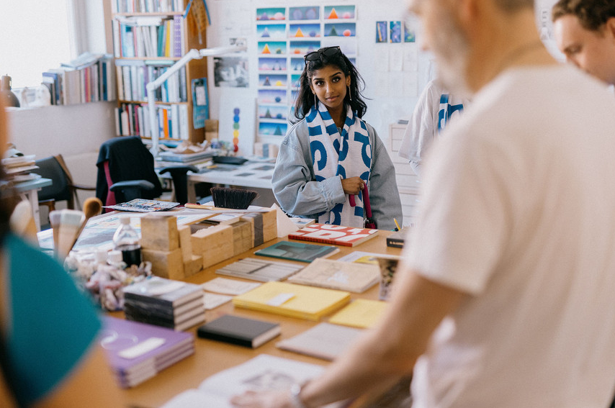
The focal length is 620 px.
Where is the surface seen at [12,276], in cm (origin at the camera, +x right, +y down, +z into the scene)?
(-28, 7, 59)

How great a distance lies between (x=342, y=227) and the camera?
2641mm

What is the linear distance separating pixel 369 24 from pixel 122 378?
4078mm

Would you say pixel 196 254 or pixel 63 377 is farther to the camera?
pixel 196 254

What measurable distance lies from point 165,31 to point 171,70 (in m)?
0.66

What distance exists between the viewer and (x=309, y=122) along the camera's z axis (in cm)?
315

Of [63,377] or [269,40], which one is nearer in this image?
[63,377]

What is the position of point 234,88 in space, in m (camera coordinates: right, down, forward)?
(-0.66, -1.04, 5.54)

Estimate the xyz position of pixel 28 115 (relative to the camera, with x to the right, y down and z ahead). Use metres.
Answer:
(-2.28, -0.72, 5.04)

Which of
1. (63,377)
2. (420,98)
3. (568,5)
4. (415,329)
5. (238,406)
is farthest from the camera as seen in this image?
(420,98)

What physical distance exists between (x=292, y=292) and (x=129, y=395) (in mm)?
642

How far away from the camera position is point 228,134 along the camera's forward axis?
5.58 m

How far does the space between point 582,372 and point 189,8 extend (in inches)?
194

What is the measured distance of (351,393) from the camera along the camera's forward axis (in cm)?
102

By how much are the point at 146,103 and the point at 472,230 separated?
5269mm

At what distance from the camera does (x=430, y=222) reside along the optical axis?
84 centimetres

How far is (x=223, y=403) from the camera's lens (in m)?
1.25

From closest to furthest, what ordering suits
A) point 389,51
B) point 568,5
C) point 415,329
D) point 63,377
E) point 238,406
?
point 63,377 < point 415,329 < point 238,406 < point 568,5 < point 389,51

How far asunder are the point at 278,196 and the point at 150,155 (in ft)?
6.71

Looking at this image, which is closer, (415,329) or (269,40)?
(415,329)

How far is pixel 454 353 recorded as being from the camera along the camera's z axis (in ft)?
3.17

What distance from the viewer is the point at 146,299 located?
1604 millimetres

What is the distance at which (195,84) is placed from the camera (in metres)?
5.50
